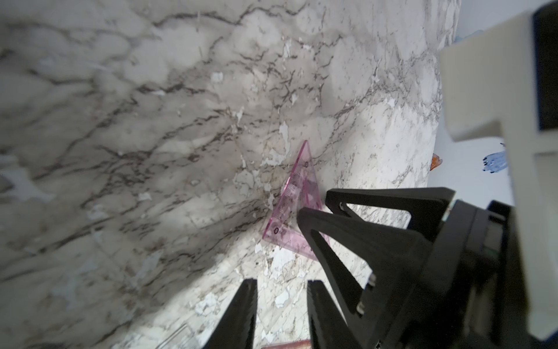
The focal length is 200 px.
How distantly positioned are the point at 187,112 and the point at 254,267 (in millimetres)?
94

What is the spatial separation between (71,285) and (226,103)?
0.086 meters

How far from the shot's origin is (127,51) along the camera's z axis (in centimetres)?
6.5

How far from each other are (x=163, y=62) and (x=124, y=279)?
0.263 feet

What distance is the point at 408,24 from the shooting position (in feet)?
0.723

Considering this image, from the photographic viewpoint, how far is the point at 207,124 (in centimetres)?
8.8

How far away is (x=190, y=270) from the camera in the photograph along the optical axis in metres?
0.096

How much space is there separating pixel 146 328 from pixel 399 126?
311 mm

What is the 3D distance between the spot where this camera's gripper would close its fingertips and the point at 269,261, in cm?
4.1

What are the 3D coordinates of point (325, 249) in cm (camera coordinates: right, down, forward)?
(3.0, 4.6, 13.3)

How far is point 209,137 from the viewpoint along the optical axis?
90 millimetres

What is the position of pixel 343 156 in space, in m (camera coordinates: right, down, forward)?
(0.057, -0.019, 0.177)

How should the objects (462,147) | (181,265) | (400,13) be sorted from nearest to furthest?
(181,265) → (400,13) → (462,147)

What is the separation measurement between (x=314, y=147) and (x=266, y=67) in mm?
63

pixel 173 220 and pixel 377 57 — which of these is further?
pixel 377 57

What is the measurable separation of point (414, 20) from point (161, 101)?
295 mm

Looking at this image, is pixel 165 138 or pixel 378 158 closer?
pixel 165 138

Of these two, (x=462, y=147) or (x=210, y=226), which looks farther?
(x=462, y=147)

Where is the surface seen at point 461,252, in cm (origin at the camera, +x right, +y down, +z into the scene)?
(7.7, 2.9, 8.3)

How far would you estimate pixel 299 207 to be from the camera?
146 mm

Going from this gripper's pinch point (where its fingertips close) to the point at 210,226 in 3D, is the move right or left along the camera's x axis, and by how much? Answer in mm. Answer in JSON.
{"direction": "left", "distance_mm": 36}

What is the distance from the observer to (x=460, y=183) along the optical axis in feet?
1.598

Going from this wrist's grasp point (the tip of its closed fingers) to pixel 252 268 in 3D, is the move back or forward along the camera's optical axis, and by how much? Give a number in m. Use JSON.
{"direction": "forward", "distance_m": 0.030}

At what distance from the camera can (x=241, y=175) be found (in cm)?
10.6

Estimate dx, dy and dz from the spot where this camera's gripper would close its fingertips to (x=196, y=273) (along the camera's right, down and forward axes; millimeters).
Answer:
(-43, -5, 4)

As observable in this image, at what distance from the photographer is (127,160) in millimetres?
71

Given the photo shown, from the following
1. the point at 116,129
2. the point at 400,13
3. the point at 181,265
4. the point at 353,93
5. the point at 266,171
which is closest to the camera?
the point at 116,129
